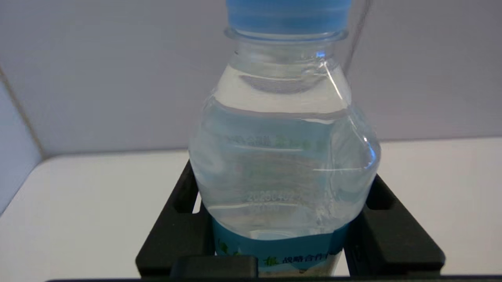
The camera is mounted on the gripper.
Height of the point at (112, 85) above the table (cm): 11.0
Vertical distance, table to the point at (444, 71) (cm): 14.2
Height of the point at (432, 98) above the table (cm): 9.3
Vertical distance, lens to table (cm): 25.2
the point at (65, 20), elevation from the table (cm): 18.0
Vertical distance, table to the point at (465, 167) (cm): 0.0
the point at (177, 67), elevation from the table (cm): 13.4
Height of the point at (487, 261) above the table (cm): 0.0
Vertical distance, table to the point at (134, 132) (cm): 4.0
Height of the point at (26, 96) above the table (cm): 9.4
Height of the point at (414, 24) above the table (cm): 20.5
